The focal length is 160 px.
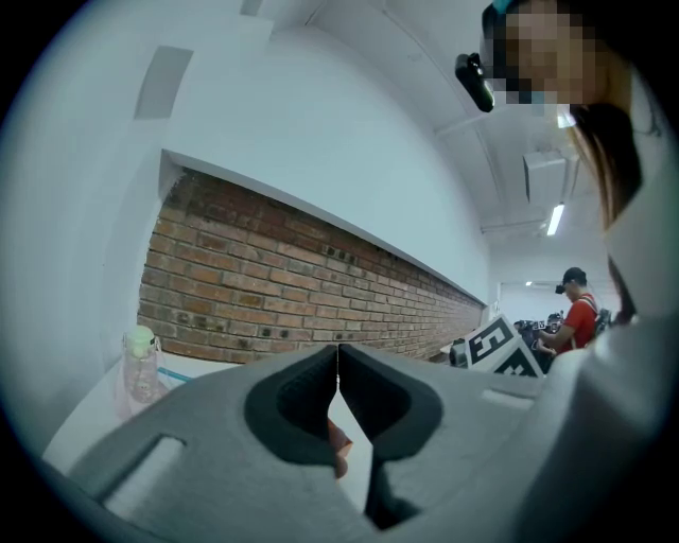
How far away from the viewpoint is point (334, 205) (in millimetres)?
620

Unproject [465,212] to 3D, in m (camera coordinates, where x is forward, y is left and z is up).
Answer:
(1.959, -1.887, 0.855)

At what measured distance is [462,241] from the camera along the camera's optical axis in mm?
1736

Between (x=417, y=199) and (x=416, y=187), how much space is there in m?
0.105

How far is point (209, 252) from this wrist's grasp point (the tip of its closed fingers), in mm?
618

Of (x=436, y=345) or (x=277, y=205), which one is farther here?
(x=436, y=345)

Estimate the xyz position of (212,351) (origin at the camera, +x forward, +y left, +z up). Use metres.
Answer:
(0.475, 0.480, -0.312)

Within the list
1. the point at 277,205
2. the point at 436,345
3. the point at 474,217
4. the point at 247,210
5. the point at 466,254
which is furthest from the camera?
the point at 474,217

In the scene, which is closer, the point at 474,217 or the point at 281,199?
the point at 281,199

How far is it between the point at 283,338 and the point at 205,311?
1.095 ft

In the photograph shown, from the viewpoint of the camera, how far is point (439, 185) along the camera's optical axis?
1339 mm

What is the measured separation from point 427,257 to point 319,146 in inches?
38.94

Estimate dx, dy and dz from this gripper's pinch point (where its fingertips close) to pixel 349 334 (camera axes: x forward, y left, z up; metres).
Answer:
(0.735, -0.050, -0.306)

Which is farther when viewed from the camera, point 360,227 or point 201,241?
point 360,227

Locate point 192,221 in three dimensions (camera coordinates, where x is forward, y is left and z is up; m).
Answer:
(0.445, 0.529, 0.176)

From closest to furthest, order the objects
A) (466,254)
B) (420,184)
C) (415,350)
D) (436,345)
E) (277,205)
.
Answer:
(277,205) < (420,184) < (415,350) < (436,345) < (466,254)

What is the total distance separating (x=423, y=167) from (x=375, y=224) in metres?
0.944

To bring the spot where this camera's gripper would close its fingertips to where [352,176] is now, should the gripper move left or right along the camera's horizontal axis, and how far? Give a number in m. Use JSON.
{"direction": "right", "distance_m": 0.055}

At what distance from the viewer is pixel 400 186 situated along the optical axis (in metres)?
0.904

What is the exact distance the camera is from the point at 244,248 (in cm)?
55.9

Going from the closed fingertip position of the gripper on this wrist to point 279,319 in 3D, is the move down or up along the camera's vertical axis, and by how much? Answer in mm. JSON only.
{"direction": "down", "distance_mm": 158}

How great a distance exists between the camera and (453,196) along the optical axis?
1.616m

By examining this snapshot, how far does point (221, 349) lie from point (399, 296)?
42.89 inches

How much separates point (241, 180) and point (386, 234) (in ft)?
2.269

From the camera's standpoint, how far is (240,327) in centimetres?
54.3

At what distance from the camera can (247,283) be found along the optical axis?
0.566 m

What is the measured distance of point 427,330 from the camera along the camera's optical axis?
4.655 feet
